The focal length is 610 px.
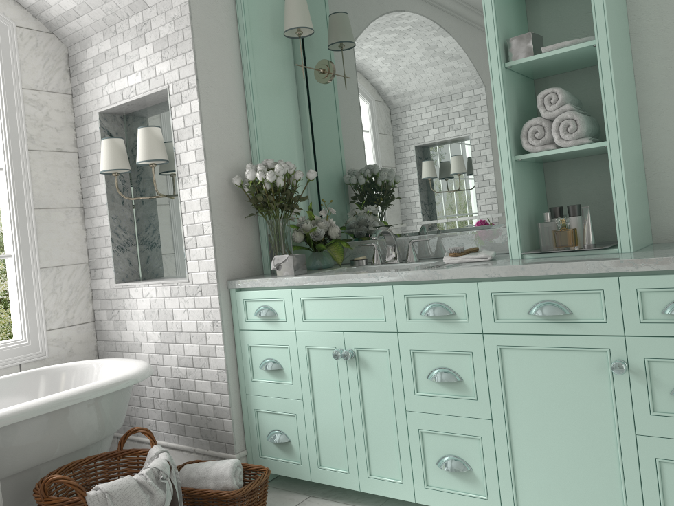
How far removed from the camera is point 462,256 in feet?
9.27

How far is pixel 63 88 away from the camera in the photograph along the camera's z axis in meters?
3.93

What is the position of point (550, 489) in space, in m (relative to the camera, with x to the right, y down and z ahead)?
(0.82, 0.91, 2.39)

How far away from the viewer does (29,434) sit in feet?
8.62

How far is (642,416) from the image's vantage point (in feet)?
7.11

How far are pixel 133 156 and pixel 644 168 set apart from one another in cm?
297

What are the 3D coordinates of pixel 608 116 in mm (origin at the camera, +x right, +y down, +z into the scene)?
(1077, -541, 2391)

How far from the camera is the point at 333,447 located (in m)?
3.02

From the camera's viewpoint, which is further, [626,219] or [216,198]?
[216,198]

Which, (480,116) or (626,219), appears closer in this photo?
(626,219)

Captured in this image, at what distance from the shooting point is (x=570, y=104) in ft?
8.36

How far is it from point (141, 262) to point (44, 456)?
1.52 meters

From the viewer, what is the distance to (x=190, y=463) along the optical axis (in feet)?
10.4

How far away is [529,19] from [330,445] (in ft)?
7.60

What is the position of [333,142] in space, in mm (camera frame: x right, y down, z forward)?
(-21, -681, 3731)

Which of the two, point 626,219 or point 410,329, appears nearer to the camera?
point 626,219

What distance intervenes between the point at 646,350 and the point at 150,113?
3.05m

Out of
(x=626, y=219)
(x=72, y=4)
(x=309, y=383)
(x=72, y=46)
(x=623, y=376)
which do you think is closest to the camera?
(x=623, y=376)

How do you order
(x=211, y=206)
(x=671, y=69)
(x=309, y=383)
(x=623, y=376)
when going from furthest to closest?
(x=211, y=206) → (x=309, y=383) → (x=671, y=69) → (x=623, y=376)

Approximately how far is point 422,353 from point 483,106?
134 cm

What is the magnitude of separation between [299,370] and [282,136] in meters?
1.44

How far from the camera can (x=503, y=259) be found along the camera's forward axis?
274 centimetres

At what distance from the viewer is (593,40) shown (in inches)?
95.8
